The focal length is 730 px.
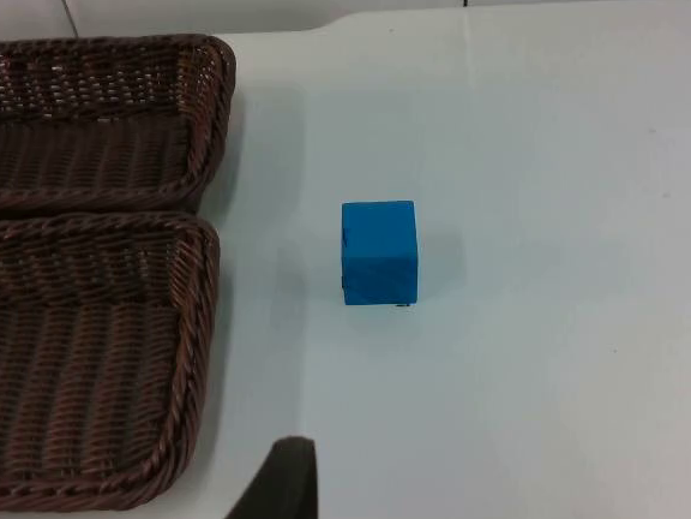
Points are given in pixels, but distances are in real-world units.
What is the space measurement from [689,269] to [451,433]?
0.203 metres

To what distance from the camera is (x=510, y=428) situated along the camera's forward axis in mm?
418

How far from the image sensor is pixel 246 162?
593 millimetres

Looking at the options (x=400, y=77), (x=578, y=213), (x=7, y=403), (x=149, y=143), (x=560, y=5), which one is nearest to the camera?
(x=7, y=403)

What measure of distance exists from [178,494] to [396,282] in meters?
0.183

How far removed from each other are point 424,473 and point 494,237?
0.189 m

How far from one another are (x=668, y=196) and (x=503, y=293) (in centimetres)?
15.5

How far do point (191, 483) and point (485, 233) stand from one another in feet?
0.860

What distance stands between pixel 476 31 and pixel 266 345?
392 millimetres

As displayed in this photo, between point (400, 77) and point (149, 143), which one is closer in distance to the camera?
point (149, 143)

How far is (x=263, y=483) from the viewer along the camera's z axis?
0.097m

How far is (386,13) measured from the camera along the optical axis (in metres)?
0.731

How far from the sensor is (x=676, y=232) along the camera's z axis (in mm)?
512

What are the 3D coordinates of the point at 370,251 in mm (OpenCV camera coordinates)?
(15, -5, 454)

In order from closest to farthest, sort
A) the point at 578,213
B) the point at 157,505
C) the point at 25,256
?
1. the point at 157,505
2. the point at 25,256
3. the point at 578,213

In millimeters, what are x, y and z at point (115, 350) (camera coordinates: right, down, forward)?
(-145, 57, 461)

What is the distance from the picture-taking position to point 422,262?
509mm

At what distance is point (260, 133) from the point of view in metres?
0.617

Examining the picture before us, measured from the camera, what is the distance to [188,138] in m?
0.593

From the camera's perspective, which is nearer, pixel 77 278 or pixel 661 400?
pixel 661 400

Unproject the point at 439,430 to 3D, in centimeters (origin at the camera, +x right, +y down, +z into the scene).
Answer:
(5.4, 9.9, 42.0)

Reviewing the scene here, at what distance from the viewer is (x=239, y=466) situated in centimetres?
41.3

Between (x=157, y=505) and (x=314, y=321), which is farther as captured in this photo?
(x=314, y=321)
